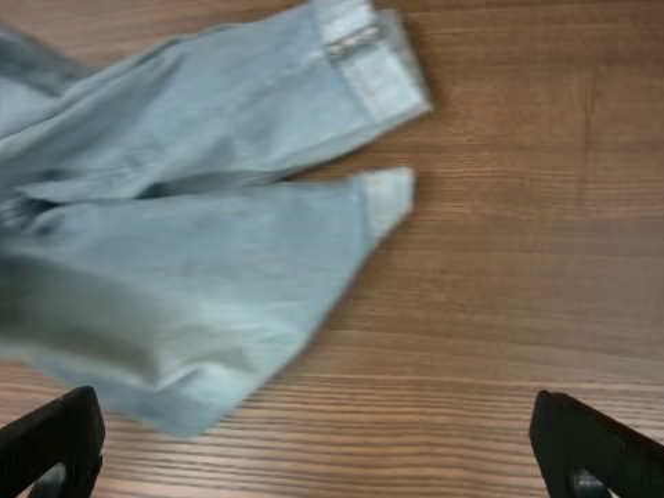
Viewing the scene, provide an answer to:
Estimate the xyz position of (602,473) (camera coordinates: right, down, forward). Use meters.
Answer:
(0.045, 0.037, 0.075)

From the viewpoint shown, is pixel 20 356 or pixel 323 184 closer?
pixel 323 184

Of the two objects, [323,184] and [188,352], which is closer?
[323,184]

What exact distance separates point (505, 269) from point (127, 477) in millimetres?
361

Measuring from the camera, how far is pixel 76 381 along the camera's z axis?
1.234 feet

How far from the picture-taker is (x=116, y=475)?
1.275 feet

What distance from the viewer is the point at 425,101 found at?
32.7cm

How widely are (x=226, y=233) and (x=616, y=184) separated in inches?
11.19

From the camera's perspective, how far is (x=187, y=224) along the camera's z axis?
353 mm

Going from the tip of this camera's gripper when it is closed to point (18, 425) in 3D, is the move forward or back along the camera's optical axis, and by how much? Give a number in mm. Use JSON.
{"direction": "back", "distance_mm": 22}

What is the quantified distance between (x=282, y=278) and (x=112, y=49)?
234 millimetres

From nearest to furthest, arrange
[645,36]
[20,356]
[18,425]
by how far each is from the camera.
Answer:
[18,425]
[645,36]
[20,356]

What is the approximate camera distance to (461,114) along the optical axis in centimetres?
32.3

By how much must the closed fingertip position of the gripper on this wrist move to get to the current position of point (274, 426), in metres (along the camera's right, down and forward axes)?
(-0.045, 0.109, 0.267)

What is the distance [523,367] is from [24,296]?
0.41 meters

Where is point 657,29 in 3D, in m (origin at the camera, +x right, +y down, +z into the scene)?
(0.219, -0.147, 0.301)

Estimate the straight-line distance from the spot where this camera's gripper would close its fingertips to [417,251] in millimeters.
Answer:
251

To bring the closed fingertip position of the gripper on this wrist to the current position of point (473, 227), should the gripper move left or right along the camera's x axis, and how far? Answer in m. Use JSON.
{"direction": "right", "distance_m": 0.105}

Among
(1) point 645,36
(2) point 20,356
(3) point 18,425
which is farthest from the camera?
(2) point 20,356

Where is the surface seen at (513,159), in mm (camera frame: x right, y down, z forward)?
(130, -64, 320)

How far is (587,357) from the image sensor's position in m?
0.32

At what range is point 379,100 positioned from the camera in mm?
329

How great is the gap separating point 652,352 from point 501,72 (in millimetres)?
223

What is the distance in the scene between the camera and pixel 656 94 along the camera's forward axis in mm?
303

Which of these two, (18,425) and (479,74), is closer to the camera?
(18,425)

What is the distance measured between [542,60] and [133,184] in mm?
320

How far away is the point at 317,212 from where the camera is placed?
340 millimetres
